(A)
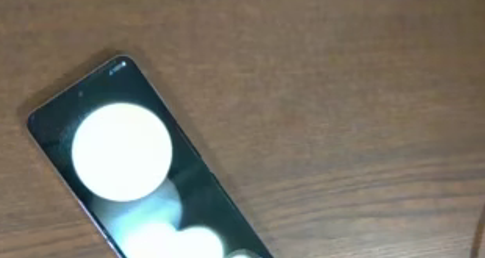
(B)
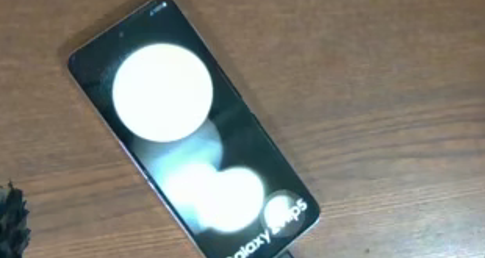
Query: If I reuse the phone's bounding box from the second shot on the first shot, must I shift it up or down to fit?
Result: down
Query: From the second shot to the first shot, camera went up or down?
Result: up
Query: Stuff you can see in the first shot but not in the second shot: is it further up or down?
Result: up
